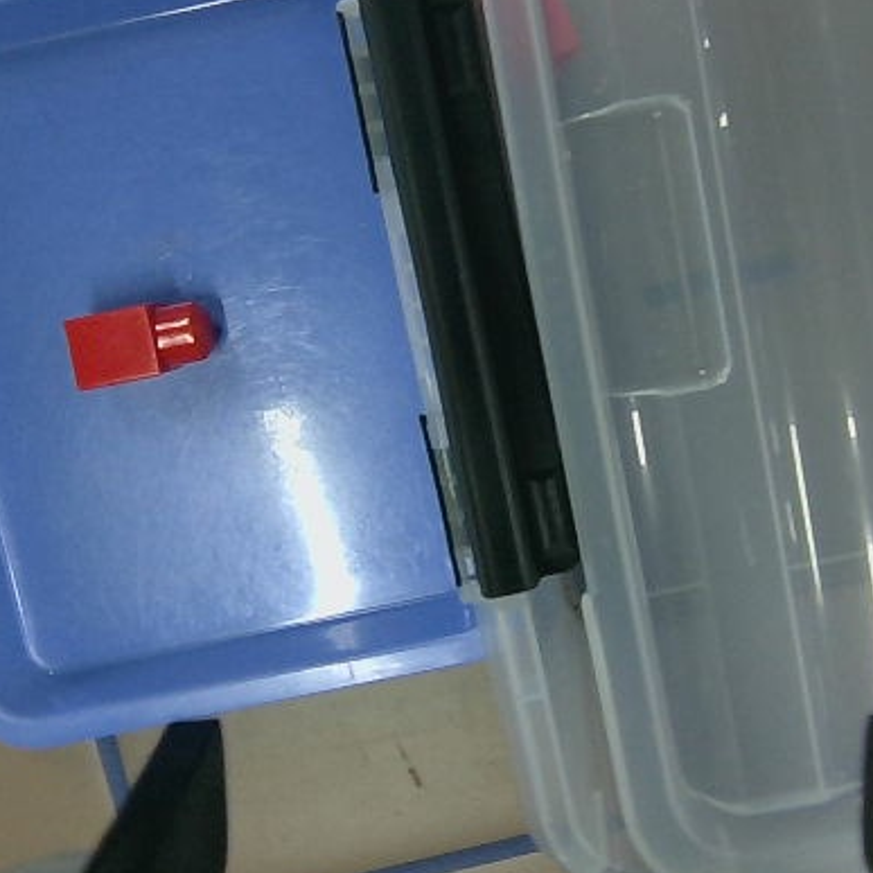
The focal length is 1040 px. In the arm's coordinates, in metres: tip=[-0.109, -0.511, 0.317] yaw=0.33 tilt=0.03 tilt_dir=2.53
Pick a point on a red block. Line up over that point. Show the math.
Red block: at (143, 339)
Where the gripper would land: (521, 514)
Error right in the image ≈ -0.156 m
Error up in the image ≈ 0.043 m
Image right, in the arm's axes = (cos(yaw), sin(yaw)) = (cos(0.33), sin(0.33)) = (0.946, 0.324)
Image up, in the arm's axes = (-sin(yaw), cos(yaw)) = (-0.324, 0.946)
Move = error right · image right + error up · image up = -0.156 · (0.946, 0.324) + 0.043 · (-0.324, 0.946) = (-0.162, -0.010) m
New position = tip + move = (-0.109, -0.511) + (-0.162, -0.010) = (-0.271, -0.521) m
Distance to move = √((-0.162)² + (-0.010)²) = 0.162 m
Lined up before moving (within 0.02 m)? 0.162 ≥ 0.02, so no
